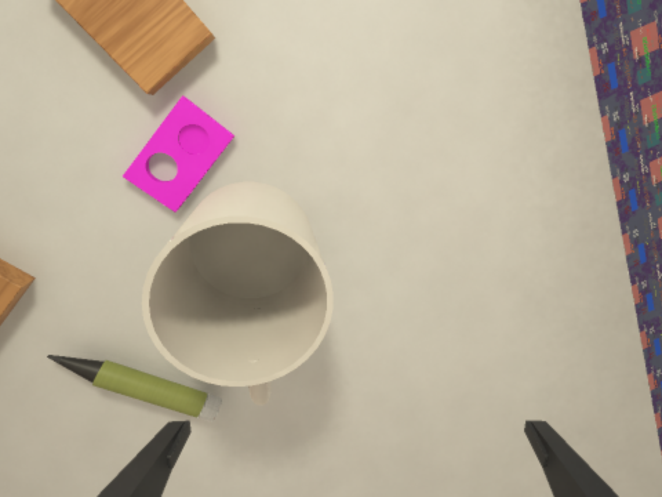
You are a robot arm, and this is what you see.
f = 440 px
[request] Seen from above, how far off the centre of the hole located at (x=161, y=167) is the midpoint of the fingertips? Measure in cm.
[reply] 10.8 cm
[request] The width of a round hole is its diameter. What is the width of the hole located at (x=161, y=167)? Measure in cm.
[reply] 1.9 cm
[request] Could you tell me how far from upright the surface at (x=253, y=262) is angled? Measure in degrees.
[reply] 90°
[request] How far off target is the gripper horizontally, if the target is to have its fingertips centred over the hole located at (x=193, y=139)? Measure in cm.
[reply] 10.3 cm
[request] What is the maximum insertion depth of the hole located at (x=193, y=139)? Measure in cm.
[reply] 0.3 cm
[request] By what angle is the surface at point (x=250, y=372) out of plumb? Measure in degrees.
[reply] 0°
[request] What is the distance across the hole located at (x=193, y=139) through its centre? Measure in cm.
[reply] 1.9 cm
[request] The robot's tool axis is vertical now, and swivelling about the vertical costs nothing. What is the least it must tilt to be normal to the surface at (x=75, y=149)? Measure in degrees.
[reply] 0°
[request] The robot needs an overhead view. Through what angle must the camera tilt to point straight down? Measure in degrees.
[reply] 18°
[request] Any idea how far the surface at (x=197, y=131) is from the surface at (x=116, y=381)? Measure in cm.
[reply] 17.7 cm
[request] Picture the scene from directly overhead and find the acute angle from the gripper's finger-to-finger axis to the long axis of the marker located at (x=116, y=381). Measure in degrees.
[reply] 29°
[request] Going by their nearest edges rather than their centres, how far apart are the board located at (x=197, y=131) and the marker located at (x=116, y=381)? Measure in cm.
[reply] 11.6 cm
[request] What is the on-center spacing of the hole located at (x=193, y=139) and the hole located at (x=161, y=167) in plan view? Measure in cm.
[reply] 2.7 cm
